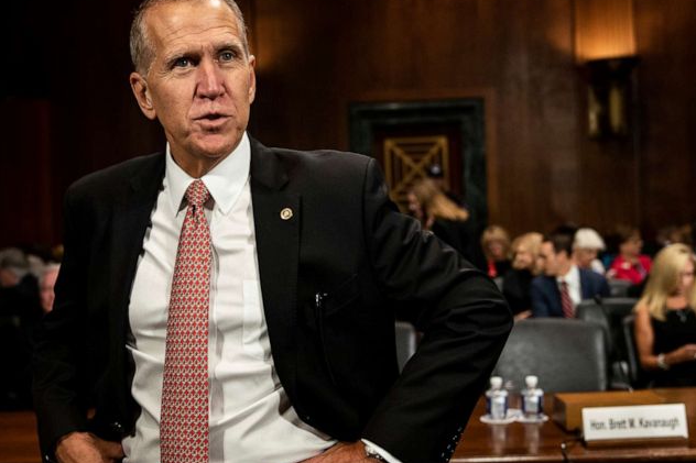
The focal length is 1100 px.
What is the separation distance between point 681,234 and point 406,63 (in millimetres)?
3268

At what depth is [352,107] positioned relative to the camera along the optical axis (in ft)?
34.9

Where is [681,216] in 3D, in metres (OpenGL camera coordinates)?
(3.10, 0.14, -10.46)

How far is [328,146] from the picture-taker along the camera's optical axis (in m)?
10.6

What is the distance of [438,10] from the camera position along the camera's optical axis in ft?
34.8

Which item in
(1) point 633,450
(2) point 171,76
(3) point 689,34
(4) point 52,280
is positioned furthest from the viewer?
(3) point 689,34

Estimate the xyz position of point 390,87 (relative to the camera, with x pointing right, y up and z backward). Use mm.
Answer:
(406, 1387, -10638)

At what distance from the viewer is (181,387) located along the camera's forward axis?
1.52 meters

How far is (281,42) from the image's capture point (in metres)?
10.6

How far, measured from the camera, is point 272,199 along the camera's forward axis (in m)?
1.58

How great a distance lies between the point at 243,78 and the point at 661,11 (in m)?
9.59

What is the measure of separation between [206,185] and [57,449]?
17.8 inches

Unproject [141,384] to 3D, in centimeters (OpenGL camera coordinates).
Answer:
(-30, -22, -161)

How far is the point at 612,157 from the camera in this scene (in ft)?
34.5

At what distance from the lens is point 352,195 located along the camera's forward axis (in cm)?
160

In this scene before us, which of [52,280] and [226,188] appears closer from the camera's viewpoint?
[226,188]

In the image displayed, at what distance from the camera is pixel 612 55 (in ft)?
34.0

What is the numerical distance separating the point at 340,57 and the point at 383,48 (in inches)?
16.6

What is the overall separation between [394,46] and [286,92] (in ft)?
3.69

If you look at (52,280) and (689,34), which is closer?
(52,280)

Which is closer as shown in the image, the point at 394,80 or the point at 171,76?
the point at 171,76

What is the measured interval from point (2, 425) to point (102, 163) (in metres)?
7.50

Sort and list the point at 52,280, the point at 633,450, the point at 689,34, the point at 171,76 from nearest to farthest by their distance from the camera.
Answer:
the point at 171,76
the point at 633,450
the point at 52,280
the point at 689,34
